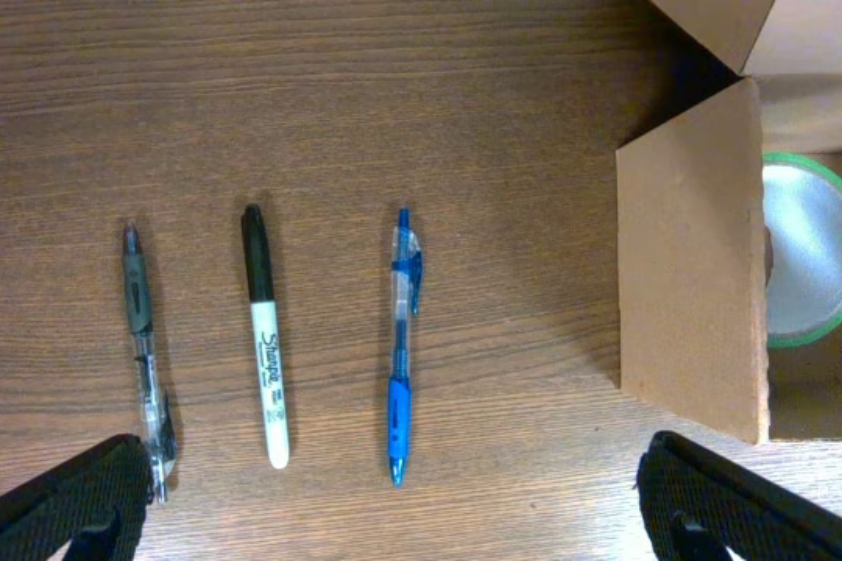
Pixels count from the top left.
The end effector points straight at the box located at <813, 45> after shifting 6 inches right and 3 inches up.
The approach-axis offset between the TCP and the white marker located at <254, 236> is 7 inches.
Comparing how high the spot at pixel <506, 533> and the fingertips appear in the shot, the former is lower.
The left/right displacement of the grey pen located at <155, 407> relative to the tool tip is 5 inches left.
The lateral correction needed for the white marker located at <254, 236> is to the left.
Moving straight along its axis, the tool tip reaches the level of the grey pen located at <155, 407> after 5 inches.
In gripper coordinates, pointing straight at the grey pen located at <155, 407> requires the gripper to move down.
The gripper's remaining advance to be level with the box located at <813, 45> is 5 inches.
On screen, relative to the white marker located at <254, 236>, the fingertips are lower.
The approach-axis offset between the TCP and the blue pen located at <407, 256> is 7 inches.
